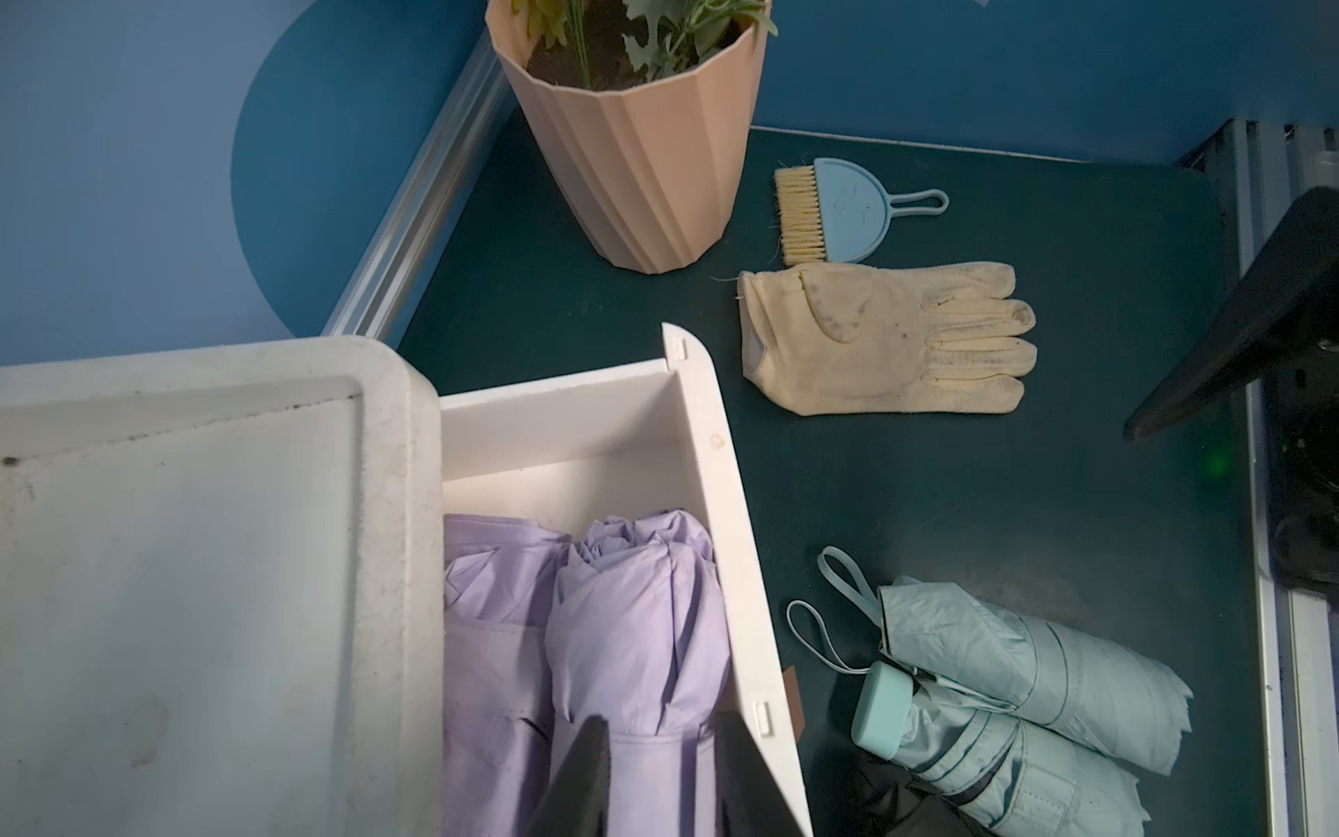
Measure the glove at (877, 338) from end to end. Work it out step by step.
Physical size ≈ 23.1 cm
Endpoints: (742, 340), (1016, 337)
Apparent size = √((1016 − 742)² + (340 − 337)²) = 274 px
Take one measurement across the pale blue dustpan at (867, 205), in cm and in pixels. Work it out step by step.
Physical size ≈ 12.1 cm
Endpoints: (820, 212), (945, 194)
Apparent size = √((945 − 820)² + (212 − 194)²) = 126 px
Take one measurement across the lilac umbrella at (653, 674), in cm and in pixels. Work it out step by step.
Physical size ≈ 5.8 cm
Endpoints: (552, 674), (726, 674)
Apparent size = 726 − 552 = 174 px
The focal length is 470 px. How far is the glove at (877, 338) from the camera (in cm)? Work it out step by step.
Distance = focal length × physical size ÷ apparent size = 470 × 23.1 ÷ 274 = 39.6 cm
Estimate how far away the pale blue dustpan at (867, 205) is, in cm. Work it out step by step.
Distance = focal length × physical size ÷ apparent size = 470 × 12.1 ÷ 126 = 45.1 cm
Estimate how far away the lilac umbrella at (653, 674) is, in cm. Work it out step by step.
Distance = focal length × physical size ÷ apparent size = 470 × 5.8 ÷ 174 = 15.7 cm
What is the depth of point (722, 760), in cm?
7.8
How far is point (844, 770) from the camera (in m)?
0.324
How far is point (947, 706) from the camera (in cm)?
30.0
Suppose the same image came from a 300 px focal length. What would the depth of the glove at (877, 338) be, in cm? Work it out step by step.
Distance = focal length × physical size ÷ apparent size = 300 × 23.1 ÷ 274 = 25.3 cm
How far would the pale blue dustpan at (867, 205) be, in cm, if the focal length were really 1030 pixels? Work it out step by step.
Distance = focal length × physical size ÷ apparent size = 1030 × 12.1 ÷ 126 = 98.9 cm
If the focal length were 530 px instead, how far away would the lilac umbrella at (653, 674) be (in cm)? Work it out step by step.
Distance = focal length × physical size ÷ apparent size = 530 × 5.8 ÷ 174 = 17.7 cm
